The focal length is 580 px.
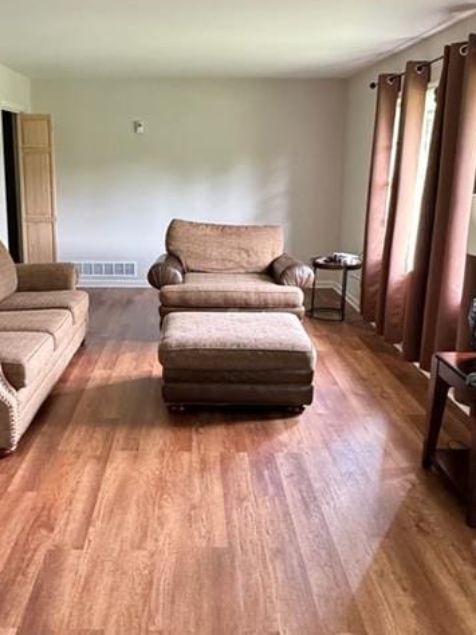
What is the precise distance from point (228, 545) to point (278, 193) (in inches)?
196

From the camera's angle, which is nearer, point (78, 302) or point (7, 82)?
point (78, 302)

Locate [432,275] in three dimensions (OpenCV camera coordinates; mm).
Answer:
(1203, -271, 3771)

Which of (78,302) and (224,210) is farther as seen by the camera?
(224,210)

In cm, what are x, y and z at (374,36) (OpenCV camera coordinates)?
(99, -205, 424)

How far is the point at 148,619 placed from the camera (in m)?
1.96

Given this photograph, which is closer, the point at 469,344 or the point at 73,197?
the point at 469,344

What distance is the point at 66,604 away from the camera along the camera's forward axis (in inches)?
78.4

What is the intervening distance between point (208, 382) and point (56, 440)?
90cm

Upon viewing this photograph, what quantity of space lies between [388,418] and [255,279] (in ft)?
6.16

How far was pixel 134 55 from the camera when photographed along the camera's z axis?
481 centimetres

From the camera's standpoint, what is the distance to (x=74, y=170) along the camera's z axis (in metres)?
6.46

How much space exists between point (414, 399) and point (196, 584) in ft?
7.03

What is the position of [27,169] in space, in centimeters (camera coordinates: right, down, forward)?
(-213, -150, 563)

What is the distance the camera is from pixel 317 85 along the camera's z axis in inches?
255

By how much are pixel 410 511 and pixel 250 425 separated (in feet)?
3.39

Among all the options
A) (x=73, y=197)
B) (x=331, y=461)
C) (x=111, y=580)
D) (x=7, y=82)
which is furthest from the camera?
(x=73, y=197)

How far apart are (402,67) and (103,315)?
342 cm

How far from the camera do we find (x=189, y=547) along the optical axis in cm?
232

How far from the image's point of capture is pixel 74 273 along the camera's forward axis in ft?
14.8

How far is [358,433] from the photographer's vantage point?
334 centimetres

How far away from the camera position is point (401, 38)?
4316mm

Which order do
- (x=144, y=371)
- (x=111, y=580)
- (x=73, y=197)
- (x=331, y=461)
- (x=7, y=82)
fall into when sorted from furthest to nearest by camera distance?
1. (x=73, y=197)
2. (x=7, y=82)
3. (x=144, y=371)
4. (x=331, y=461)
5. (x=111, y=580)
